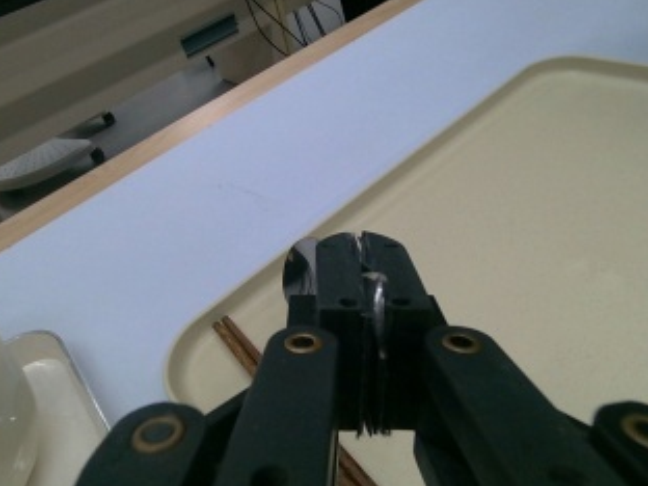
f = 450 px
[INFO] nearer to lens (pixel (202,67) / pixel (65,55)): pixel (65,55)
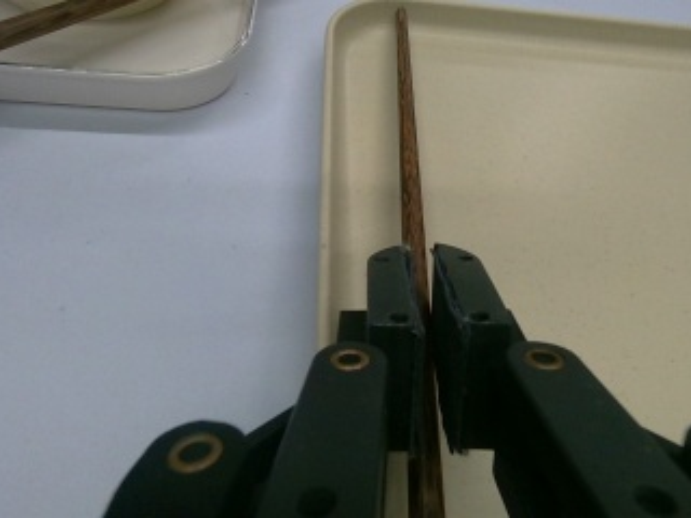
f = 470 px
[INFO] nearer to lens (pixel (564,273) / pixel (273,130)): pixel (564,273)
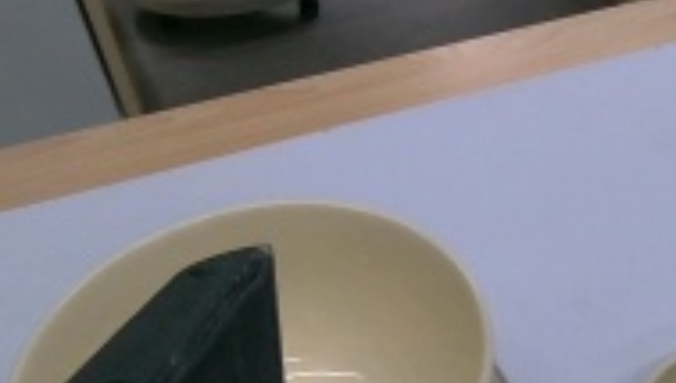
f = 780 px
[INFO] nearer to lens (the cream bowl at pixel (338,359) / pixel (448,112)): the cream bowl at pixel (338,359)
